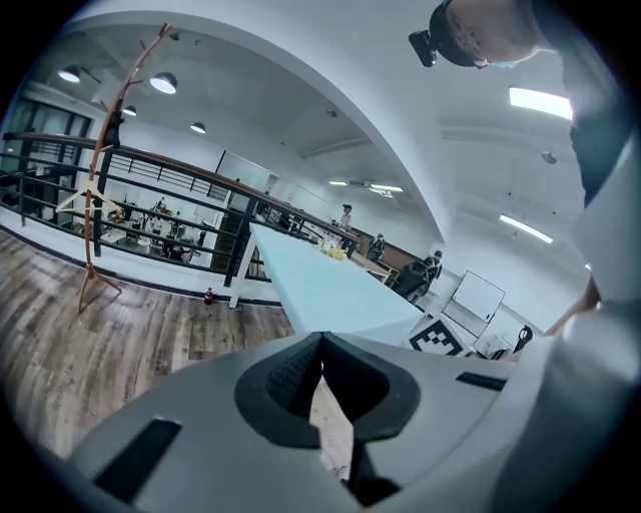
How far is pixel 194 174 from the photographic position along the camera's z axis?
2.649 feet

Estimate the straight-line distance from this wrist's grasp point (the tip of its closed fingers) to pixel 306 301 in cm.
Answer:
34.1

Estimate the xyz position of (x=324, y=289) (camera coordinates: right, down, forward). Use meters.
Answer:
(0.022, 0.118, 0.579)

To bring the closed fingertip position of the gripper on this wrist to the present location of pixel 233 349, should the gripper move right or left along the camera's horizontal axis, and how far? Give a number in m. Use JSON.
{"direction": "left", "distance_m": 0.579}

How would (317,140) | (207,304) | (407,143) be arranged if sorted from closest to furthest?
(207,304)
(407,143)
(317,140)

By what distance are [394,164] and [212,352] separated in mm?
2687

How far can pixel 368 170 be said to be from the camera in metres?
4.734

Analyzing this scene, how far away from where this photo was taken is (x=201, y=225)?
1009mm

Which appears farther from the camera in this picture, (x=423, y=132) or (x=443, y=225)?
(x=443, y=225)

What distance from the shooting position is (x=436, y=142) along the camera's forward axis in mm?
1772

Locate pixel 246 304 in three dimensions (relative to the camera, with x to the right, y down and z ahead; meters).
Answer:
(-0.682, 0.436, 1.340)

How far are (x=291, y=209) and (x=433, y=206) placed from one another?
272.4 centimetres

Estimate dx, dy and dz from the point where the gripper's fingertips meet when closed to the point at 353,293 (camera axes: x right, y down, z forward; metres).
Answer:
(0.153, 0.108, 0.577)

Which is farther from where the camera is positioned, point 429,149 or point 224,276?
point 429,149

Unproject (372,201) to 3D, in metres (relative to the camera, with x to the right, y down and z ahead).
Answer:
(2.187, -2.315, 5.780)

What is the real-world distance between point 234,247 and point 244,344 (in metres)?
0.768

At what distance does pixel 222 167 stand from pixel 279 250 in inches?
266.43

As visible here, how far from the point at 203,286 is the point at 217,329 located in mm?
428

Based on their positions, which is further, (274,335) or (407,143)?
(407,143)

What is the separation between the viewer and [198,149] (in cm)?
417.3

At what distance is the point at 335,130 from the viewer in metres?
3.412

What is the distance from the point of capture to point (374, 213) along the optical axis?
563.1cm

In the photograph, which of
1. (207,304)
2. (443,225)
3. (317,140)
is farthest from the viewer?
(317,140)

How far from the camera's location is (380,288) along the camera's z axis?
102.4cm

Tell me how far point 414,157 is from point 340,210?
4.529m

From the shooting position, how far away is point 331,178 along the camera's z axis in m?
6.006

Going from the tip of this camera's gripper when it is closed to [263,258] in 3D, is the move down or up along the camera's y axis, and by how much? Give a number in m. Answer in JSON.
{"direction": "up", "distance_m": 0.056}
